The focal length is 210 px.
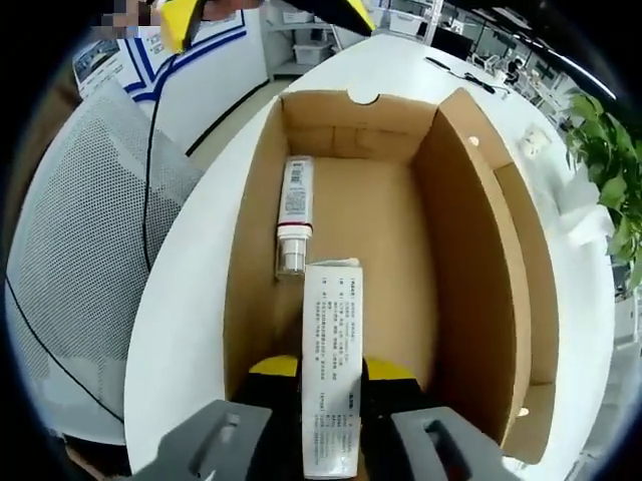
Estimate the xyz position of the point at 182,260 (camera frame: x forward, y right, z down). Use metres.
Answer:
(0.181, -0.156, 0.001)

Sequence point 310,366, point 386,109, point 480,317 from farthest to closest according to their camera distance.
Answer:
point 386,109
point 480,317
point 310,366

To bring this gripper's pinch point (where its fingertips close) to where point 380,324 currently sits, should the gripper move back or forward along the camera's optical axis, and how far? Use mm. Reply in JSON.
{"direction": "forward", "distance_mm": 38}

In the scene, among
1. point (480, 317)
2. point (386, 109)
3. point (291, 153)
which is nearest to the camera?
point (480, 317)

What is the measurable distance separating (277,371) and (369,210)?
0.537 feet

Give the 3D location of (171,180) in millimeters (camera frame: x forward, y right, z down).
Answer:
(192, -198, -96)

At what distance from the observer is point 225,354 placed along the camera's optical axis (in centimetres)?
8.0

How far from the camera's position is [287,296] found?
6.67 inches

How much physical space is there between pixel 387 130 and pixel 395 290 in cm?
15.6

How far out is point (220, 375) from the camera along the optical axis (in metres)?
0.15

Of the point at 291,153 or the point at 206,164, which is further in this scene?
the point at 206,164

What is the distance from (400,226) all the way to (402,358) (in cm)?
12.1

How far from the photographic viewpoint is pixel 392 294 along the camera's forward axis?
0.572ft

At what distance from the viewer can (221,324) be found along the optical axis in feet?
0.54

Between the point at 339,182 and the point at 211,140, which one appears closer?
the point at 339,182

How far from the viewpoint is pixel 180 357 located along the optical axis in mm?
149

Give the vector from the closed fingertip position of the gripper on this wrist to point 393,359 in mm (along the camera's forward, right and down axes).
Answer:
(28, 40, 28)

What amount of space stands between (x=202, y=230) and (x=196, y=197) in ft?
0.17

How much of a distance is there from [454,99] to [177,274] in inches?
13.11

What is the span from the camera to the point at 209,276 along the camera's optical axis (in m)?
0.18

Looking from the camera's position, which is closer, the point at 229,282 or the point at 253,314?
the point at 229,282

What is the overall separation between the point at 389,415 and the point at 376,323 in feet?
0.37

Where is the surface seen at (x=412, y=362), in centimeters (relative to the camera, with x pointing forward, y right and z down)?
(15.5, 6.9, 8.8)

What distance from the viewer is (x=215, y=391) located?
14.2cm

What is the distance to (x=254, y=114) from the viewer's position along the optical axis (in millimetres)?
1375

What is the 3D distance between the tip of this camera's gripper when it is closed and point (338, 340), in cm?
4.5

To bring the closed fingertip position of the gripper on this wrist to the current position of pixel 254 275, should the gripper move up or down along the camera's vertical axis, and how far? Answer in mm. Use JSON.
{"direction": "up", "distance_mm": 45}
